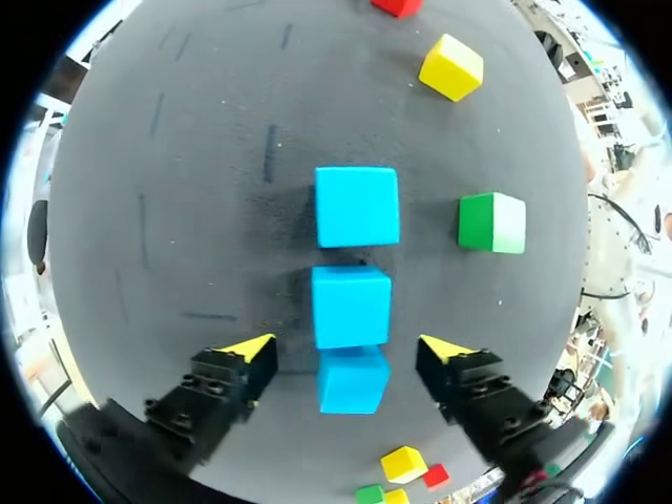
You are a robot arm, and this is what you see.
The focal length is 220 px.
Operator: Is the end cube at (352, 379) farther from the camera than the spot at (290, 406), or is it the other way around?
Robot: The spot at (290, 406)
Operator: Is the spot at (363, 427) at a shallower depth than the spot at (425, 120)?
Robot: Nope
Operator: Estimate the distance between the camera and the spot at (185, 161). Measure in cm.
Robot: 9.0 centimeters
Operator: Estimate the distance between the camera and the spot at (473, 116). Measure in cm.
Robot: 11.2 centimeters
